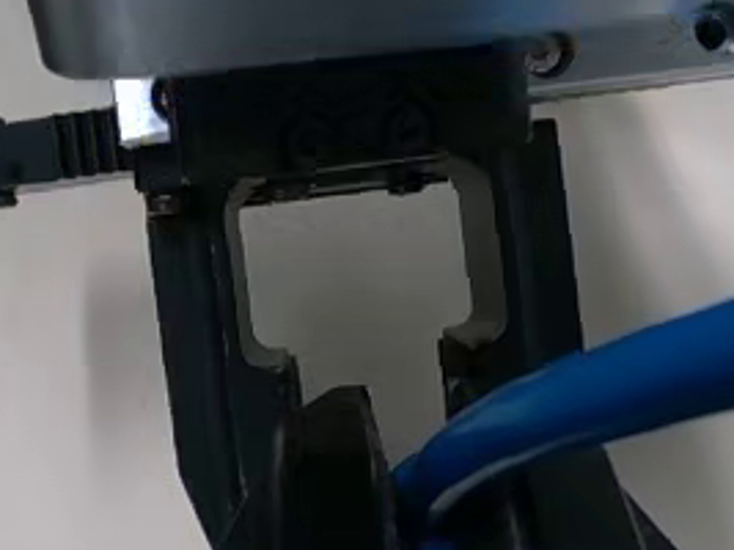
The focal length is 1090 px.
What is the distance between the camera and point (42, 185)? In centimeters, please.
About 13.9 centimeters.

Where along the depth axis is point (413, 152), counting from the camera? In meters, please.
About 0.110 meters.

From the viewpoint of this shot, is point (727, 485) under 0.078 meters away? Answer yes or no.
No.

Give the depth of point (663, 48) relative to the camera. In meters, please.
About 0.122 meters.

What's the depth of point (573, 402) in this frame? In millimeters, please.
About 63 millimeters.

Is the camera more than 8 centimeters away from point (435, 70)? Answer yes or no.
Yes.

